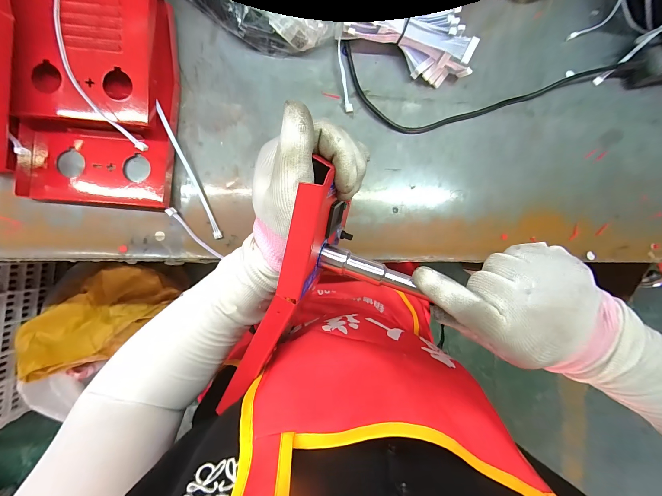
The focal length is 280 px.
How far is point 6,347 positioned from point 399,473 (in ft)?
3.82

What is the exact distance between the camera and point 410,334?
0.31 m

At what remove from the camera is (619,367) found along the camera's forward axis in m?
0.19

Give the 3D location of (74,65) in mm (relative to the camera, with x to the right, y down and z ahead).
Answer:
(-268, -192, 293)

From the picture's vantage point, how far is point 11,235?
1.012 ft

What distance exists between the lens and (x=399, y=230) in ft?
1.17

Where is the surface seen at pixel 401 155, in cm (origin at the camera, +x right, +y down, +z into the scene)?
(9.0, -11.9, 35.8)

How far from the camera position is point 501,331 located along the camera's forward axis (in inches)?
6.62

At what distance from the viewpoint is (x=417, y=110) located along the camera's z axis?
1.170 ft

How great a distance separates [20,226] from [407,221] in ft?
1.46

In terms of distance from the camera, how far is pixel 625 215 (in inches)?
15.37

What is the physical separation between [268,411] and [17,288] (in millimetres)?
1068

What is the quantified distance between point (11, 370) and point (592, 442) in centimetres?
204.2

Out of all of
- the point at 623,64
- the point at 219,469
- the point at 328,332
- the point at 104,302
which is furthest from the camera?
the point at 104,302

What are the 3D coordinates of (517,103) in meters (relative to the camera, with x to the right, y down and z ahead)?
(0.250, -0.195, 0.376)

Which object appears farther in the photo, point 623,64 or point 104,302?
point 104,302

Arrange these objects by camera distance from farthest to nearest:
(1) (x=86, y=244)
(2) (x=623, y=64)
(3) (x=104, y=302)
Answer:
(3) (x=104, y=302)
(2) (x=623, y=64)
(1) (x=86, y=244)

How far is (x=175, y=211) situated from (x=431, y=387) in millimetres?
308

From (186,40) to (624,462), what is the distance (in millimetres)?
1782

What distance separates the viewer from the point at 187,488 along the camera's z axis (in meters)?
0.15

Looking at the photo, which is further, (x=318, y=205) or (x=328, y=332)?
(x=328, y=332)

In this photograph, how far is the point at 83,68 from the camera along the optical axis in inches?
11.76

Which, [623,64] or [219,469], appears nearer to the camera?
[219,469]
